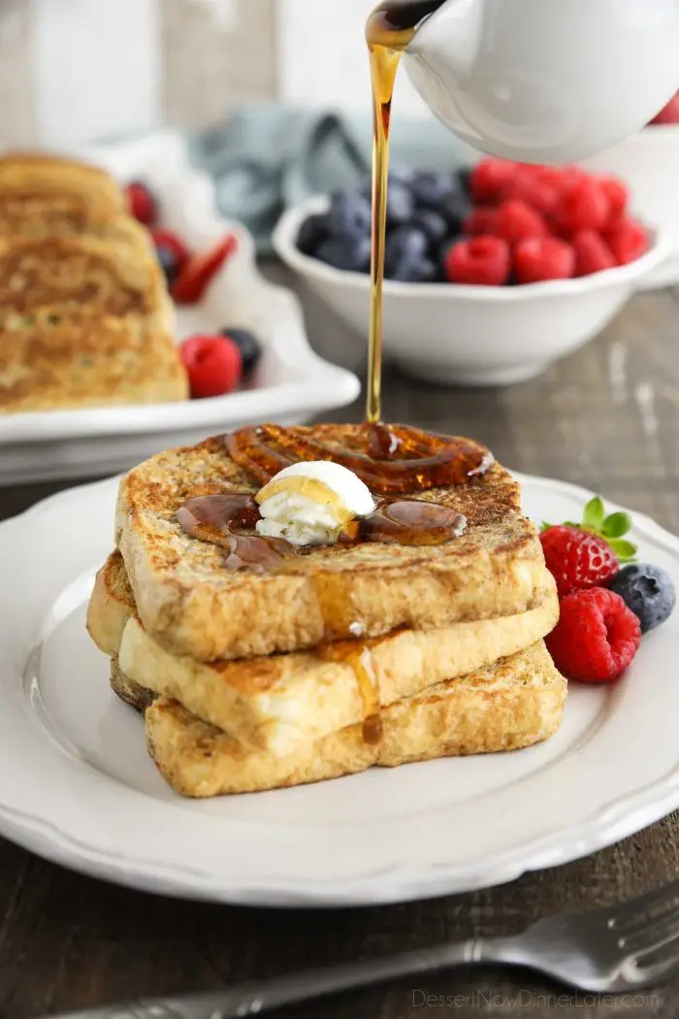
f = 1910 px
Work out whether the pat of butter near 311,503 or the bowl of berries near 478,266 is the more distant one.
the bowl of berries
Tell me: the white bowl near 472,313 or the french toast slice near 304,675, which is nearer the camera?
the french toast slice
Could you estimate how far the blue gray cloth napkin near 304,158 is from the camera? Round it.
0.97 m
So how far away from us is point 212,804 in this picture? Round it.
0.48 m
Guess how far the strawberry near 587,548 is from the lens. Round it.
0.56 m
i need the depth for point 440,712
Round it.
0.50 m
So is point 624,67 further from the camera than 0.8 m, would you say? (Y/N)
N
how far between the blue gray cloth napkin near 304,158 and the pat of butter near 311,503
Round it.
0.50 m
